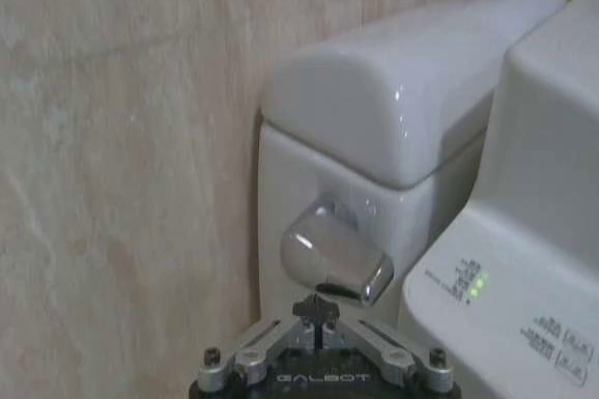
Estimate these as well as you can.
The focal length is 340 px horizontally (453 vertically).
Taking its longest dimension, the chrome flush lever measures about 73 millimetres.
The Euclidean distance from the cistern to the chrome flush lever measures 82 millimetres.
